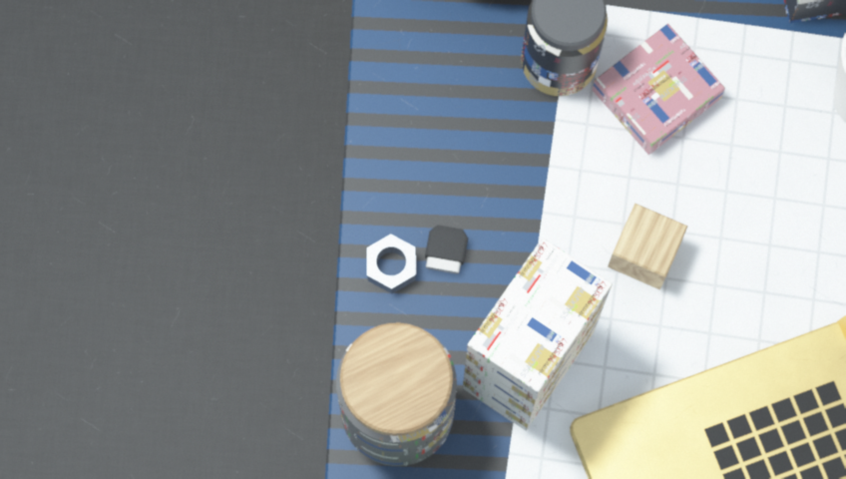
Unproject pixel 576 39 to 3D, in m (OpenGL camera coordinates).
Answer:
(0.118, 0.154, -1.644)

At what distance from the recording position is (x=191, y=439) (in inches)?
90.61

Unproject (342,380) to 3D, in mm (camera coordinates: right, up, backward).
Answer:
(-58, -103, -1556)

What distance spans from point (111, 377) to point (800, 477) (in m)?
0.908

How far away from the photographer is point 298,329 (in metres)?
2.333

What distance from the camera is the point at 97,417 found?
2307 millimetres

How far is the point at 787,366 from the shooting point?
1.691 metres

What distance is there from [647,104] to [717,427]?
0.875 feet

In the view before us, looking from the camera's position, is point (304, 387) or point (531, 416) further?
point (304, 387)

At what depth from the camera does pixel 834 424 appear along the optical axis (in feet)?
5.505

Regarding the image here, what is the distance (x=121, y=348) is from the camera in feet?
7.633

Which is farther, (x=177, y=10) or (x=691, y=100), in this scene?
(x=177, y=10)

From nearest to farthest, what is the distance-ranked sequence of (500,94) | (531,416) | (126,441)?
(531,416) → (500,94) → (126,441)

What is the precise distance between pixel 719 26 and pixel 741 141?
0.331ft

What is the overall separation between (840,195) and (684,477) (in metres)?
0.270

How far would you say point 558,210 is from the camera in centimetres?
173.5

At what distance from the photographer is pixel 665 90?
173.1 centimetres
